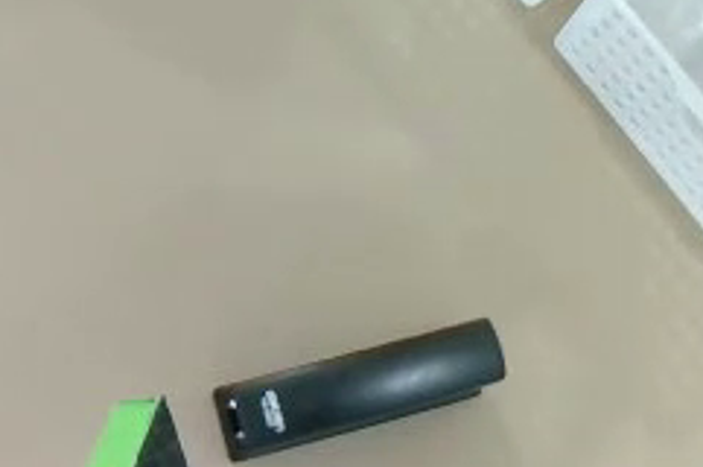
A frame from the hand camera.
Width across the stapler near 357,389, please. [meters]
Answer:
Something like 0.031 m.
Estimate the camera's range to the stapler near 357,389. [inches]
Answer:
The camera is 16.4 in from the stapler near 357,389.
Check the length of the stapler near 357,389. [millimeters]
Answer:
It's about 119 mm long.
